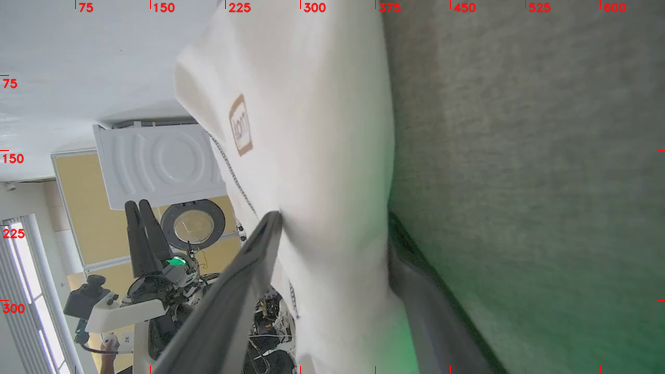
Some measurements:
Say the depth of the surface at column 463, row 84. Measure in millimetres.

65 mm

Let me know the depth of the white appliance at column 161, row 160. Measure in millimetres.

1383 mm

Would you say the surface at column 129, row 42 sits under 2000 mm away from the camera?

Yes

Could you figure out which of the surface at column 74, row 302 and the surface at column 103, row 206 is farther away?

The surface at column 103, row 206

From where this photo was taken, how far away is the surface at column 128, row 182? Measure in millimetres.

1326 mm

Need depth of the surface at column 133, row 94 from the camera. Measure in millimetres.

1034 mm

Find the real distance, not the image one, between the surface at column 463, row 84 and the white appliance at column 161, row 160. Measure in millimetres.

1636 mm

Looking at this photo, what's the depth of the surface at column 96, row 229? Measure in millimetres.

1777 mm

